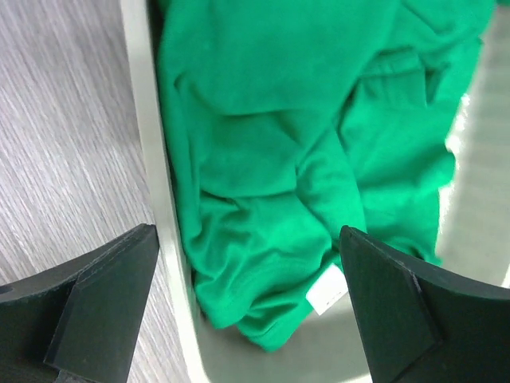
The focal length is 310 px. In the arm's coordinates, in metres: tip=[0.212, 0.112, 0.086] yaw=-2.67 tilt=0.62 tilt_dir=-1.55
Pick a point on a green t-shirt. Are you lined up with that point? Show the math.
Green t-shirt: pixel (308, 111)
Spot straight below the gripper: (228, 202)
Offset right in the image ≈ 0.054 m
Offset up in the image ≈ 0.050 m
Image right, in the arm's axes = (cos(yaw), sin(yaw)) = (cos(-2.67), sin(-2.67)) = (-0.891, -0.454)
Image up, in the arm's axes = (-sin(yaw), cos(yaw)) = (0.454, -0.891)
Move = offset right × image right + offset up × image up = 0.054 × (-0.891, -0.454) + 0.050 × (0.454, -0.891) = (-0.025, -0.069) m
Goal = tip + move = (0.212, 0.112) + (-0.025, -0.069) = (0.187, 0.043) m
Distance to move = √((-0.025)² + (-0.069)²) = 0.073 m
Lined up (within 0.02 m)? 0.073 ≥ 0.02, so no
